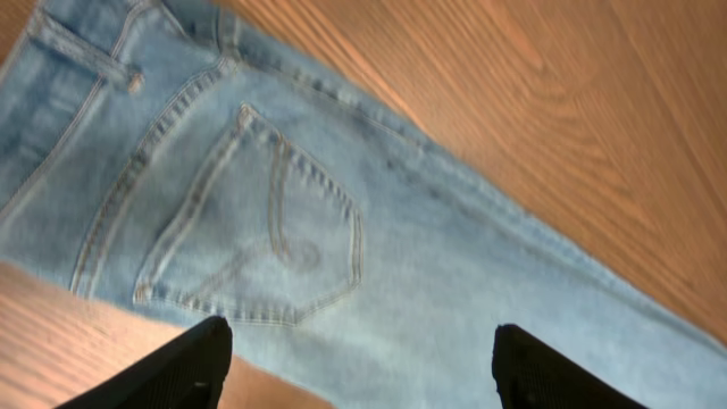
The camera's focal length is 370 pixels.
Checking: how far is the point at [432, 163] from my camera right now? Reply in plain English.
Measured from the camera, the point at [432, 163] is 13 in away.
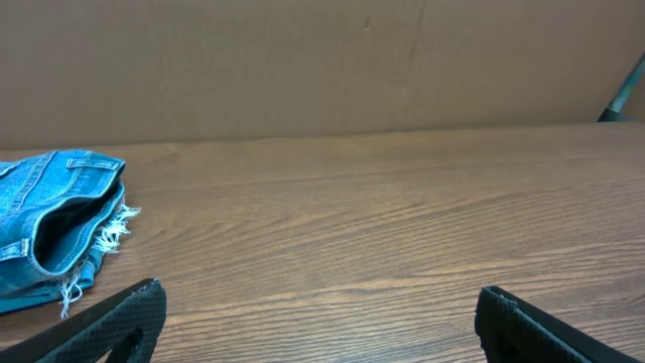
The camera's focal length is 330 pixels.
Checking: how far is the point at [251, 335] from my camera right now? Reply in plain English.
Measured from the camera, the point at [251, 335] is 11 in away.
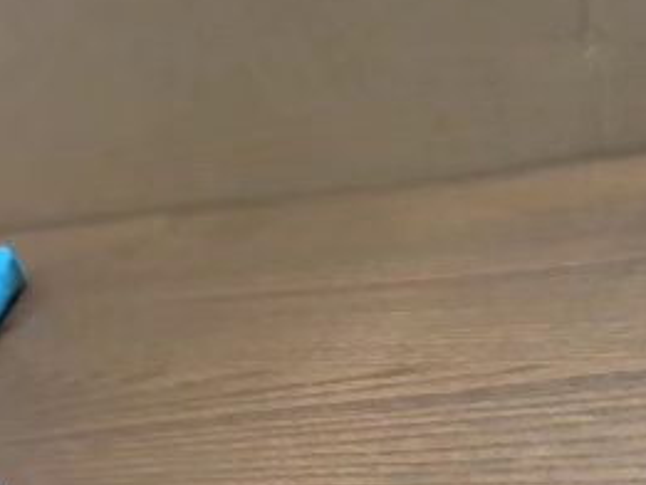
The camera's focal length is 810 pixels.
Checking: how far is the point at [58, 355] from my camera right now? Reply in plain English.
Measured from the camera, the point at [58, 355] is 24 in away.
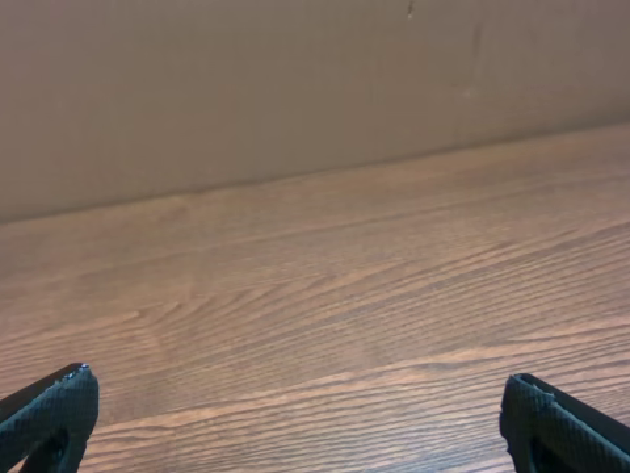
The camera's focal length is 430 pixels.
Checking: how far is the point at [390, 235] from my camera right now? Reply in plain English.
Measured from the camera, the point at [390, 235] is 18 in away.
